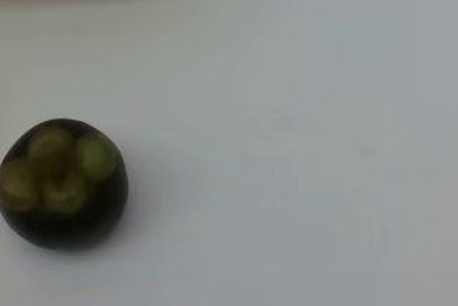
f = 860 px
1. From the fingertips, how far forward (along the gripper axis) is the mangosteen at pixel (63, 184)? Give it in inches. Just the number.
9.3
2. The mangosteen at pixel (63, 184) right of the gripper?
no
